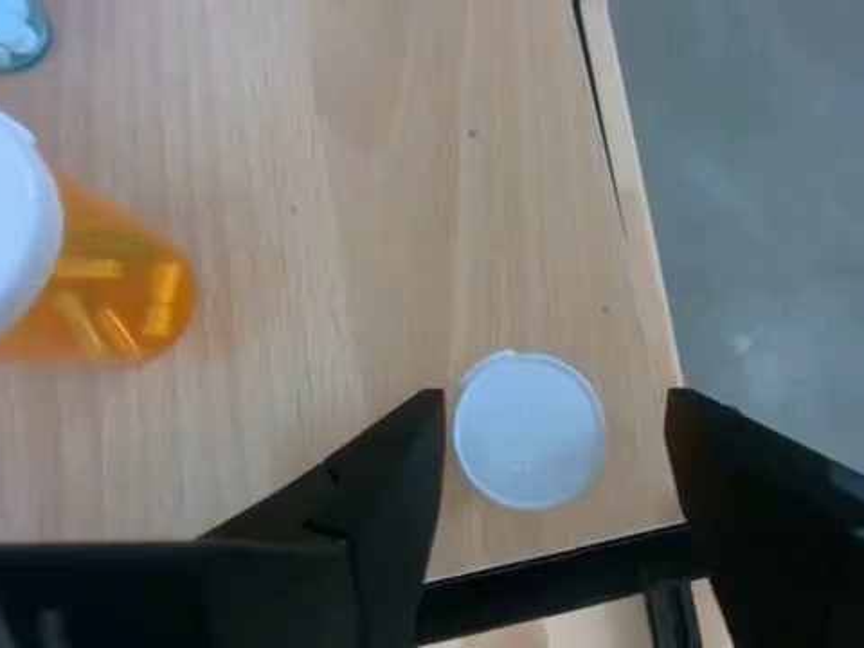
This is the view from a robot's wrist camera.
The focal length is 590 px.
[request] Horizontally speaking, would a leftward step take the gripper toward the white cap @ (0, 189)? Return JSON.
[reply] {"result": true}
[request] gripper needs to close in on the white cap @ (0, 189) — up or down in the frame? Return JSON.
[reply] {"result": "up"}
